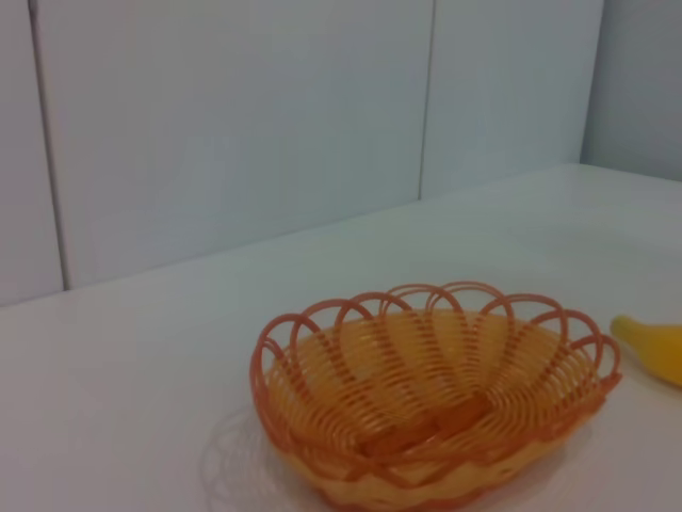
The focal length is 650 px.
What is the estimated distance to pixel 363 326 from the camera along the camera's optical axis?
326 millimetres

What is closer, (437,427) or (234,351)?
(437,427)

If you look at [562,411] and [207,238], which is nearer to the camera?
[562,411]

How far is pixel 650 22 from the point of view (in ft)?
2.762

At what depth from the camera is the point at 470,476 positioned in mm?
237

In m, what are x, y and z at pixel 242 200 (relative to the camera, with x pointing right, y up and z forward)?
(-0.075, 0.049, 0.532)

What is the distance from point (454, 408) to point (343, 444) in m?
0.062

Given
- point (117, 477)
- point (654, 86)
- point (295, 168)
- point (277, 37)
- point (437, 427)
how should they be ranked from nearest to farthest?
point (117, 477) → point (437, 427) → point (277, 37) → point (295, 168) → point (654, 86)

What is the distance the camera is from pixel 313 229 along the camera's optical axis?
1.958 ft

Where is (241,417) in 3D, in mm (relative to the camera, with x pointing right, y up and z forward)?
(-45, -77, 316)

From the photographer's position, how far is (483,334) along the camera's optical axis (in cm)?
34.1

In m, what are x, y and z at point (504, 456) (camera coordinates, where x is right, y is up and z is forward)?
(0.061, -0.071, 0.235)

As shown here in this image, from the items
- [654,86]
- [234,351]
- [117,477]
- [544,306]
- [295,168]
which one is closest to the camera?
[117,477]

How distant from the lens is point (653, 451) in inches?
11.82

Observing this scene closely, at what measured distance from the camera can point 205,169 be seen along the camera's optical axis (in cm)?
49.8

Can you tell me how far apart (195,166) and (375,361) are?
0.240 m

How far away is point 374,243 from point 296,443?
0.342m

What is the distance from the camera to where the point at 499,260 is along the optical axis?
0.534 meters

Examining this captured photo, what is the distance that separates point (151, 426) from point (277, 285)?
0.179 m

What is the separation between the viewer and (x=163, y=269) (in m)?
0.495

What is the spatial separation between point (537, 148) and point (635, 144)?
5.94 inches

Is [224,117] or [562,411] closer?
[562,411]

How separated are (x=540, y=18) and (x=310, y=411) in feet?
2.102
